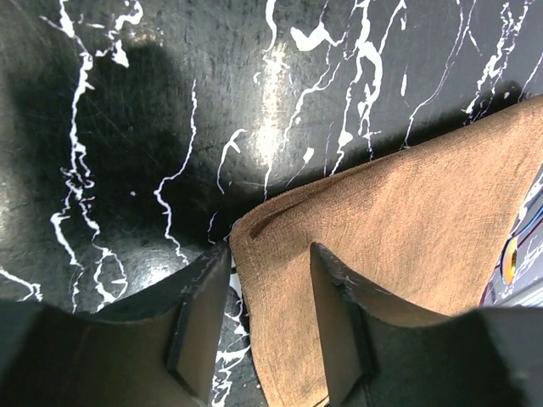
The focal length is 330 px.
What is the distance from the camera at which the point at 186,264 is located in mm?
145

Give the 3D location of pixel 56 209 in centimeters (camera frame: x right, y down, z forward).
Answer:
(-7.0, 0.1, 10.6)

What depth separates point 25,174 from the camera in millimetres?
96

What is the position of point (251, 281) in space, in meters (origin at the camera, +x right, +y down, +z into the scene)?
(-0.010, 0.036, 0.159)

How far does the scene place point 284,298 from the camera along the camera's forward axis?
0.601ft

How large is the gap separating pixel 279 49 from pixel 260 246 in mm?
81

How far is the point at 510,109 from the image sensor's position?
0.667 ft

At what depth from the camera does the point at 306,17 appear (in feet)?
0.383

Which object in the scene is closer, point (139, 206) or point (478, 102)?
point (139, 206)

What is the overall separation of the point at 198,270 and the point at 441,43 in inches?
6.04

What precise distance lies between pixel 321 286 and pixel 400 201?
0.320ft

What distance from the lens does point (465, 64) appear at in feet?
0.573

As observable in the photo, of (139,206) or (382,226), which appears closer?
(139,206)

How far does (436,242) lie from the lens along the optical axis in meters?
0.245

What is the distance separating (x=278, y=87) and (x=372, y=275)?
0.147 meters

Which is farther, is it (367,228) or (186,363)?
(367,228)

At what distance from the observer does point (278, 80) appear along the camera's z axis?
0.405 feet

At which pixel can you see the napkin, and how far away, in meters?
(408, 211), 0.202 meters
